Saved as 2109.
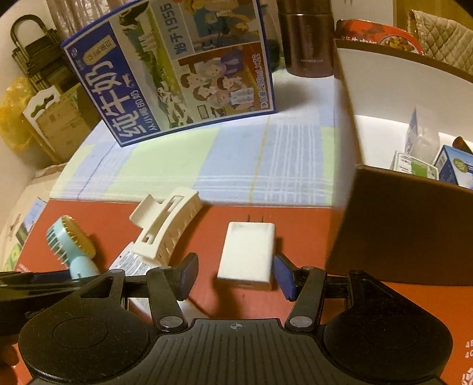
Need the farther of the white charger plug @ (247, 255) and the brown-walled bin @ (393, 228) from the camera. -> The white charger plug.
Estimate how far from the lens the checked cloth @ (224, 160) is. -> 27.2 centimeters.
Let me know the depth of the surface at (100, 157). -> 35.8 centimeters.
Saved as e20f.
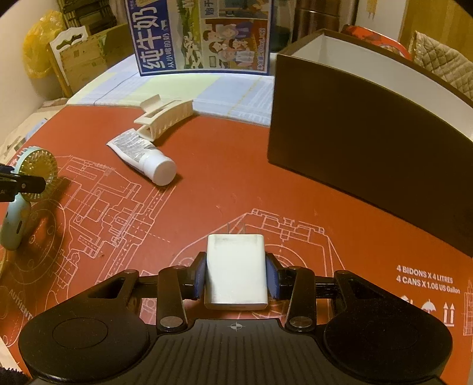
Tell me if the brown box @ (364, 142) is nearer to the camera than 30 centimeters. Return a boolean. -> True
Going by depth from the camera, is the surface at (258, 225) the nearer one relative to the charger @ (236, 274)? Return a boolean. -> False
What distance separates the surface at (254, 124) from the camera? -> 27.9 centimeters.
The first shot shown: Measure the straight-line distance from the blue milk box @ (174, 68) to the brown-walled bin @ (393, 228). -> 29.9 centimeters.
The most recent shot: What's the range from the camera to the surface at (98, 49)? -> 76.9 centimeters.
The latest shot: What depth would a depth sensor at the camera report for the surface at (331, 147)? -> 18.0 centimeters.
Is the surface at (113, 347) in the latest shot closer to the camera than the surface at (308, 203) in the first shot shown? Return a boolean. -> True
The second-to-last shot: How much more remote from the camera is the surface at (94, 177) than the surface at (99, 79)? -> 8.2 centimeters.
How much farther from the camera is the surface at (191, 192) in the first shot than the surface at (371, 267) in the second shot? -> 5.7 centimeters.
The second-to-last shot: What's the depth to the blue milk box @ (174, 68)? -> 25.0 centimeters.
